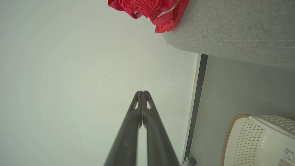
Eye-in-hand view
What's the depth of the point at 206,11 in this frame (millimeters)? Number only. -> 184
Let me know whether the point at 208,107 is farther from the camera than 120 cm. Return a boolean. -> false
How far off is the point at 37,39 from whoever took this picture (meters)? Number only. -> 0.521
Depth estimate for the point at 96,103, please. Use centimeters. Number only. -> 68.4
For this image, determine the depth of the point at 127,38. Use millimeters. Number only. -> 584
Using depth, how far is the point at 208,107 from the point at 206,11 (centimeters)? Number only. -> 63.1
